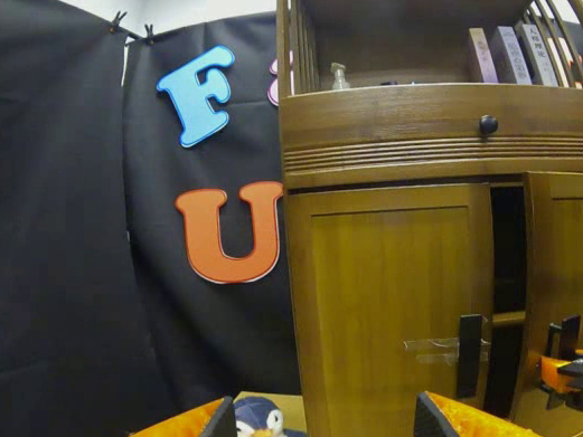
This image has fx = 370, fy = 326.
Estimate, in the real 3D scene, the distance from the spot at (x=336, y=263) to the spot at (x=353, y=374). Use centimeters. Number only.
18.5

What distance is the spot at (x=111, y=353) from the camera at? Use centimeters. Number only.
77.9

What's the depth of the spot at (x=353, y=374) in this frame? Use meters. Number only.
0.449

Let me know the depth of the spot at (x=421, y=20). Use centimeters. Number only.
70.8

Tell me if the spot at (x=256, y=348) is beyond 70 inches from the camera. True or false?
false

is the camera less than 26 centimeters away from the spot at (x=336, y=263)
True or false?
false

